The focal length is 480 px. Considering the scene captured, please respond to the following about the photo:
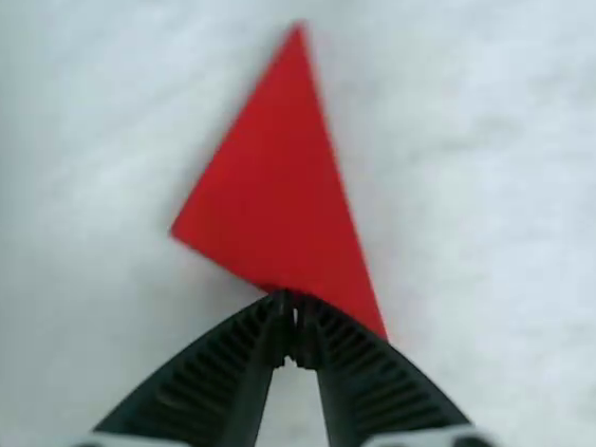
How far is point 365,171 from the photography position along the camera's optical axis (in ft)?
0.51

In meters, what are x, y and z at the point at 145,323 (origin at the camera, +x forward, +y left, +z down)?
(0.152, 0.048, 0.032)

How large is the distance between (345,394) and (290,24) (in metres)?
0.12

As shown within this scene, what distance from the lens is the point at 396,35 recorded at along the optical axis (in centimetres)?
16.2

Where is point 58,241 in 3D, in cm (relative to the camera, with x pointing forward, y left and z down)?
(15.9, 7.9, 0.6)

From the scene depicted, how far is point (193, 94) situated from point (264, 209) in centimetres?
5.1

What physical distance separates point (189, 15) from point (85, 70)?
1.61 inches

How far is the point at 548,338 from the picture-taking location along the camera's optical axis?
0.463ft

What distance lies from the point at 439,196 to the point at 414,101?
0.106 ft

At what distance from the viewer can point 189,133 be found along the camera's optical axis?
0.16 metres

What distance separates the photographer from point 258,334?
0.12 metres

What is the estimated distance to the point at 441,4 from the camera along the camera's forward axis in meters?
0.16

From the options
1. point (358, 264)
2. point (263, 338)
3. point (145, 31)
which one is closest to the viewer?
point (263, 338)

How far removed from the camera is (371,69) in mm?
161

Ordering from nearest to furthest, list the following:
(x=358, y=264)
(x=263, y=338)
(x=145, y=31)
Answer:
(x=263, y=338)
(x=358, y=264)
(x=145, y=31)

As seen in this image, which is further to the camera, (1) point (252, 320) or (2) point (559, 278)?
(2) point (559, 278)

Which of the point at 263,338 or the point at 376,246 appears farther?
the point at 376,246

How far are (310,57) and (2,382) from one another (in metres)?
0.14

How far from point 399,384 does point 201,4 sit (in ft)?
0.47

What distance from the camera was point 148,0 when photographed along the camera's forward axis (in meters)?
0.17

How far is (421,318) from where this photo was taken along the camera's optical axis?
0.14 m

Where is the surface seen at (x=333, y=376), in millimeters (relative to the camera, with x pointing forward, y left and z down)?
(97, -7, 31)

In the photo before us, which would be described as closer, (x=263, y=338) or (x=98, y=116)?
(x=263, y=338)
